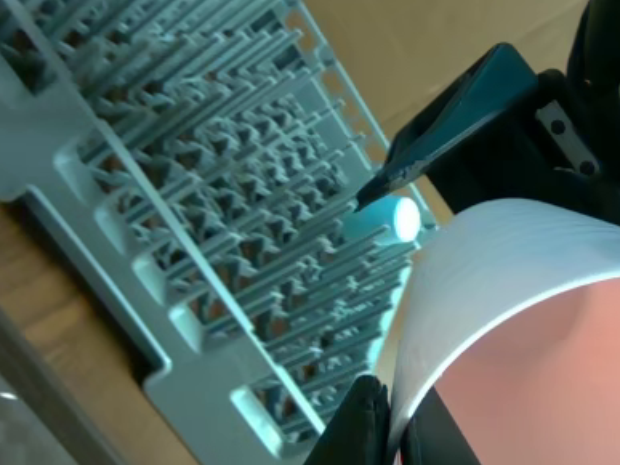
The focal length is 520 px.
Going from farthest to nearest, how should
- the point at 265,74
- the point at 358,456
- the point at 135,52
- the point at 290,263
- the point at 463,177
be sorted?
the point at 265,74
the point at 290,263
the point at 135,52
the point at 463,177
the point at 358,456

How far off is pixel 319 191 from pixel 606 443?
556mm

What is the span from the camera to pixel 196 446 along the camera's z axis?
15.48 inches

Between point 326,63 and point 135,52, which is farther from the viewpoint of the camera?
point 326,63

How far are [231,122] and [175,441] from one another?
0.357 metres

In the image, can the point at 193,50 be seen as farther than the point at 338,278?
No

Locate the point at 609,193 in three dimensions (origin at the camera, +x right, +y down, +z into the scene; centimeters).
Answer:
(10.9, -1.4, 17.6)

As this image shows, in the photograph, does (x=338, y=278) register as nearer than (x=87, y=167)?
No

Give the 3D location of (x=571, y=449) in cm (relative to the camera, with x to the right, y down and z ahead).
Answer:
(6.6, 5.5, 12.5)

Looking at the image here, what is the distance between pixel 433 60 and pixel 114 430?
0.685 metres

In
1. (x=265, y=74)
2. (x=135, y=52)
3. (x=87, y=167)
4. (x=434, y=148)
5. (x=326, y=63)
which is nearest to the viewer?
(x=434, y=148)

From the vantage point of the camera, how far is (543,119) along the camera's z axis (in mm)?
188

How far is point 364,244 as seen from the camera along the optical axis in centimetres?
60.3

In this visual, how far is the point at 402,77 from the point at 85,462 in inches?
27.52

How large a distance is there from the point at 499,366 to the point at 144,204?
257 mm

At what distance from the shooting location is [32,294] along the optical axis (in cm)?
36.0

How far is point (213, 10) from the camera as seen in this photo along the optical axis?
592mm

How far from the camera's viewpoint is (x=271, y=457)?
1.240 feet

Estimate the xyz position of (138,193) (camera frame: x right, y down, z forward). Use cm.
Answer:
(-10.3, -2.4, 33.8)

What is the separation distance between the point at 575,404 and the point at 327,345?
39.9 cm

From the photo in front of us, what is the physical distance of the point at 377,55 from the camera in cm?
83.7

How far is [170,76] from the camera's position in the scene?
53.7 centimetres

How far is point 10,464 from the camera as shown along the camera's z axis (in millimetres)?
307
